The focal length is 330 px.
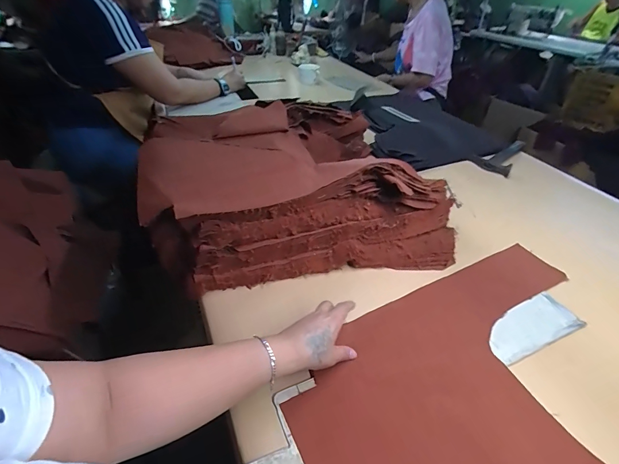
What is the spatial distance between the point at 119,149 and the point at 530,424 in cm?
126.3

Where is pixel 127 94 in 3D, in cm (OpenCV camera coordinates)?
(-56.9, -42.9, 102.3)

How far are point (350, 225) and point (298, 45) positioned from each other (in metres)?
1.37

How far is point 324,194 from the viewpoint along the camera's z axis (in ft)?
1.83

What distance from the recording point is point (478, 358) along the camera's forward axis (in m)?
0.45

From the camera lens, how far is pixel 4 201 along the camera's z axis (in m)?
0.68

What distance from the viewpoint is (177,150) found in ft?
2.37

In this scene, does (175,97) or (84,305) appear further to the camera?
(175,97)

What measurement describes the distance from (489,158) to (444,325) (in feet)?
1.96

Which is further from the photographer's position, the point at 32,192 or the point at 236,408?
the point at 32,192

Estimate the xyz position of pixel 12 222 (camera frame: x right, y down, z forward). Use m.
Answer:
(-0.622, -0.020, 0.687)

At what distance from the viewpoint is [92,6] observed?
0.92 meters

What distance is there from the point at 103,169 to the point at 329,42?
5.239 feet

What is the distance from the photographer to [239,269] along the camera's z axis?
20.49 inches

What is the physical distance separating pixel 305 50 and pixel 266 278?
4.702 ft

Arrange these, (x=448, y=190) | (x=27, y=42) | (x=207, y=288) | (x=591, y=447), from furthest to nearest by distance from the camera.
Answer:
1. (x=27, y=42)
2. (x=448, y=190)
3. (x=207, y=288)
4. (x=591, y=447)

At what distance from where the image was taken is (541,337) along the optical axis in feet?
1.55

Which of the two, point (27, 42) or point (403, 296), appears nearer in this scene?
point (403, 296)

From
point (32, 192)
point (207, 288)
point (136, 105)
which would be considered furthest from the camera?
point (136, 105)

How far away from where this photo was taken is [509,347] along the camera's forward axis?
45.8cm

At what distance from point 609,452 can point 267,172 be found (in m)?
0.61

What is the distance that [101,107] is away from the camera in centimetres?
101.3

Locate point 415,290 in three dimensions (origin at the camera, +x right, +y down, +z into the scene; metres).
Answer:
(0.174, 0.097, 0.539)
